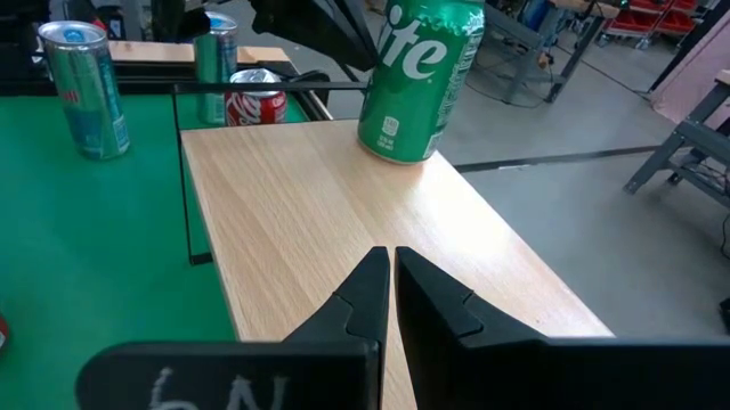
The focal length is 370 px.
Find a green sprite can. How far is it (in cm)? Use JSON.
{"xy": [431, 30], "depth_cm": 22.6}
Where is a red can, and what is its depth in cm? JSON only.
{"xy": [257, 107], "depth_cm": 37.4}
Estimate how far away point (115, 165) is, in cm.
42.3
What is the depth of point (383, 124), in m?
0.277
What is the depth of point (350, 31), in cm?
23.8
